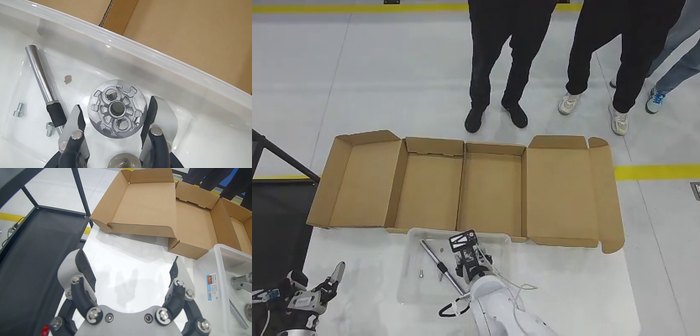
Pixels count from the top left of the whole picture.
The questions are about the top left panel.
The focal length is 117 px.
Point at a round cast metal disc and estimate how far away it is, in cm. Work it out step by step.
Position in the image: (103, 122)
Edge pixels: (107, 136), (126, 81)
Size in pixels = √((126 - 107)² + (136 - 81)²) = 58 px
Real size ≈ 5.4 cm
Distance from the camera = focal length × real size / size in pixels = 117 × 5.4 / 58 = 10.9 cm
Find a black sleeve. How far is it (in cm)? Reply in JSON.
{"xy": [56, 114], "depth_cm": 16.4}
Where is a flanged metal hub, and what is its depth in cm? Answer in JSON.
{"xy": [124, 165], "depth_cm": 16.7}
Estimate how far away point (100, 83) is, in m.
0.176
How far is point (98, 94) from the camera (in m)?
0.110
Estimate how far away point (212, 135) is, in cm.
16.7
